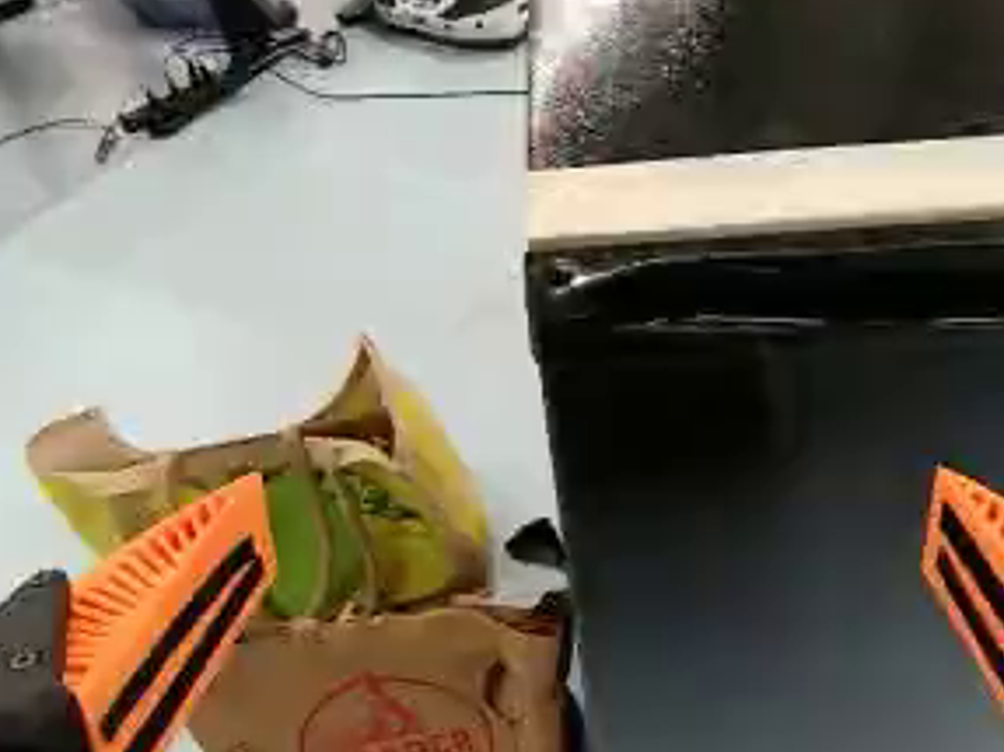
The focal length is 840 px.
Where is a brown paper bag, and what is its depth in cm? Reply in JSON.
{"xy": [390, 743], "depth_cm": 75.7}
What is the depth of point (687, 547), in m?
0.402
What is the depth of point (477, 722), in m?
0.751
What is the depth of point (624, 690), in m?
0.505
